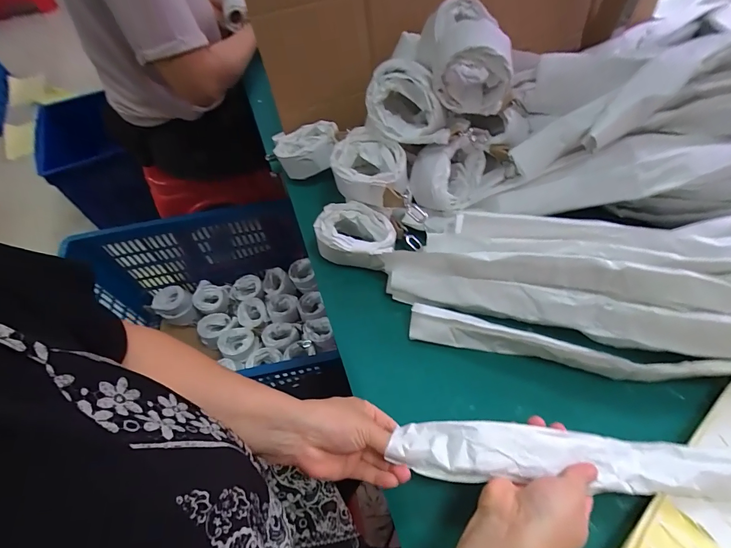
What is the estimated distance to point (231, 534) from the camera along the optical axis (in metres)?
0.22

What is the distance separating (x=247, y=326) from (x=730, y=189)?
1129 millimetres

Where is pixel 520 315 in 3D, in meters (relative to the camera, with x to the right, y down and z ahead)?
(0.182, 0.049, 0.434)

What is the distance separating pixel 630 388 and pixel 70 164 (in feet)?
5.38

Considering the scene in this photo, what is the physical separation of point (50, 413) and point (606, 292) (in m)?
0.47

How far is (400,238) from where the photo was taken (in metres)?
0.52

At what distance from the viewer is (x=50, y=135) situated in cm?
130.4

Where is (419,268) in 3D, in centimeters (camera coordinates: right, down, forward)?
(6.5, -0.7, 44.1)

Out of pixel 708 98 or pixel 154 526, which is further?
pixel 708 98

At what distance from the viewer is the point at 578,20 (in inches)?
26.26

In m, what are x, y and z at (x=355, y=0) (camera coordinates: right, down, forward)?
(-0.016, -0.412, 0.555)

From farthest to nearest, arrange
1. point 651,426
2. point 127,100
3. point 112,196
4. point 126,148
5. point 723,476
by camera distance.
point 112,196 > point 126,148 > point 127,100 > point 651,426 > point 723,476

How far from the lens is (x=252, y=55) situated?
70.0 centimetres

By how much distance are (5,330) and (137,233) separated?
1014 millimetres

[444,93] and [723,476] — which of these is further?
[444,93]

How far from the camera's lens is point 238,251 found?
1182mm

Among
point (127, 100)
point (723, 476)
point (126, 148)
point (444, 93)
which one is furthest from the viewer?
point (126, 148)

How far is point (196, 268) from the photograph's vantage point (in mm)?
1216

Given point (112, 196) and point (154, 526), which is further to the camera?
point (112, 196)

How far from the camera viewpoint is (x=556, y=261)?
40.2cm

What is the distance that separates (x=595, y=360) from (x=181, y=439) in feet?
1.29

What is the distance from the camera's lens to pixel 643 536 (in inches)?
12.53

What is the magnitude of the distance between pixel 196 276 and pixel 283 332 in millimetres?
374
